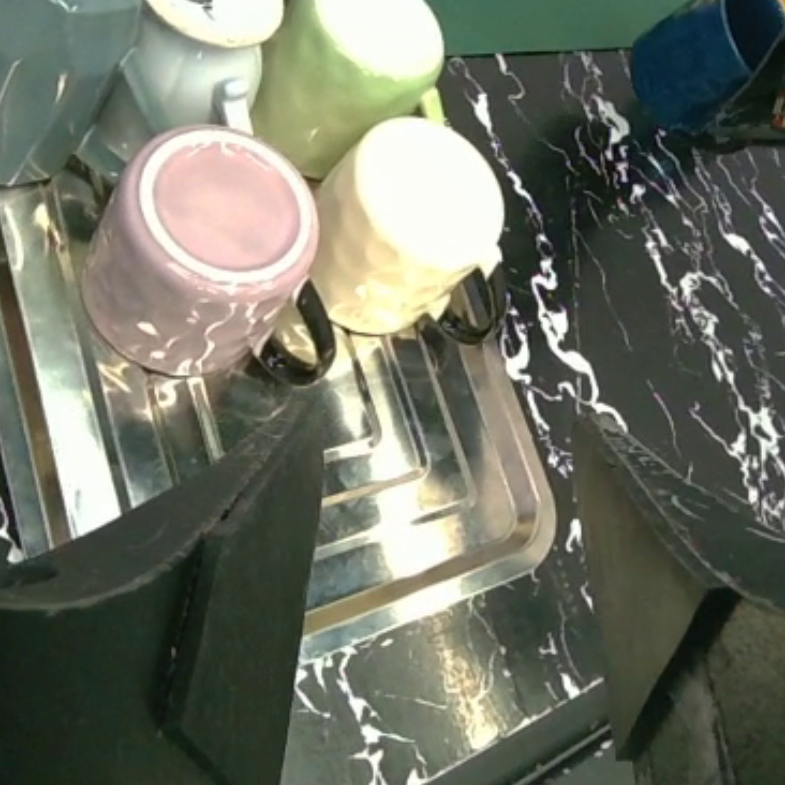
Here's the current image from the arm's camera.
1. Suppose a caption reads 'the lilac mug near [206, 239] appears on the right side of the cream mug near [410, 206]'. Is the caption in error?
yes
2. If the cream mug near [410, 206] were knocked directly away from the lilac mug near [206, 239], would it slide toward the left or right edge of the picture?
right
